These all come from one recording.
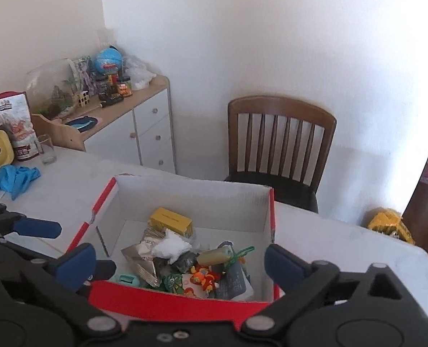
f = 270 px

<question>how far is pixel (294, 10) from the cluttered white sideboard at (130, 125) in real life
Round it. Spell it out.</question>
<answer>eighty centimetres</answer>
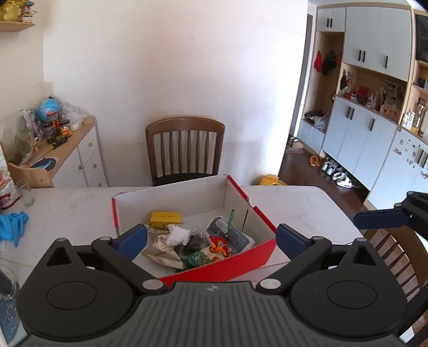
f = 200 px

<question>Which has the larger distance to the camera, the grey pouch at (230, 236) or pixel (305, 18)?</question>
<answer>pixel (305, 18)</answer>
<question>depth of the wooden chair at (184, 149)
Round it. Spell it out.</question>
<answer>one hundred twenty-one centimetres</answer>
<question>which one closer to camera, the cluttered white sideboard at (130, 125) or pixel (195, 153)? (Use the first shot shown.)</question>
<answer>the cluttered white sideboard at (130, 125)</answer>
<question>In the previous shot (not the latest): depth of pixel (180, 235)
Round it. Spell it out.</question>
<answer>forty-two centimetres</answer>
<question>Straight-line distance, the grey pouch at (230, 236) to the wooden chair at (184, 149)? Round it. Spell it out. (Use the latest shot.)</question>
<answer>eighty-eight centimetres</answer>
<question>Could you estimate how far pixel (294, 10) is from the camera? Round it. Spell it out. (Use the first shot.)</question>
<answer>eighty-seven centimetres</answer>
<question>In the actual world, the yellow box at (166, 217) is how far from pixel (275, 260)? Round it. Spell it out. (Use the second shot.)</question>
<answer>twenty-seven centimetres</answer>
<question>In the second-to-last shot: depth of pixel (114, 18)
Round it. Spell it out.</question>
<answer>one hundred twelve centimetres</answer>
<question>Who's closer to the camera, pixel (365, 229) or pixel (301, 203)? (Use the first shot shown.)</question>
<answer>pixel (365, 229)</answer>
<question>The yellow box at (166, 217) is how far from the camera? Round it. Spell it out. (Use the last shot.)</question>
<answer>forty-three centimetres</answer>
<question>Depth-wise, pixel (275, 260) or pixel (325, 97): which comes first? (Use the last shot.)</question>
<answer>pixel (275, 260)</answer>
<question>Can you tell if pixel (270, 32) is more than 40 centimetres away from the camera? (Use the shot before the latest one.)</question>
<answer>yes</answer>
